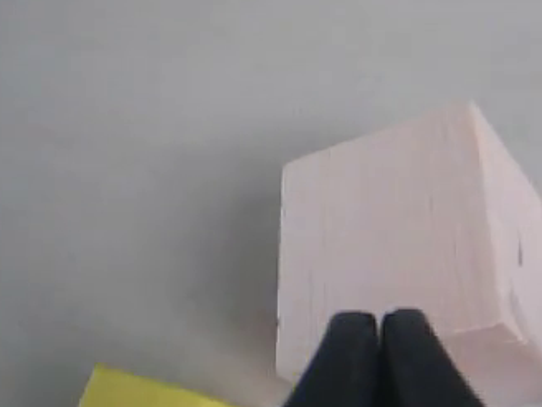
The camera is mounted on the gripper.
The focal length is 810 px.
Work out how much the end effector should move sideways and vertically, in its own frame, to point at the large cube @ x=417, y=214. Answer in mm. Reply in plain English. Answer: To line the gripper up with the large cube @ x=417, y=214 in its own frame, it should move 16 millimeters to the right and 43 millimeters down.
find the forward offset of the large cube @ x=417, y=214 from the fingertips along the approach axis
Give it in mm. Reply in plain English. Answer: Depth-wise, along the approach, the large cube @ x=417, y=214 lies in front of the fingers by 147 millimeters.
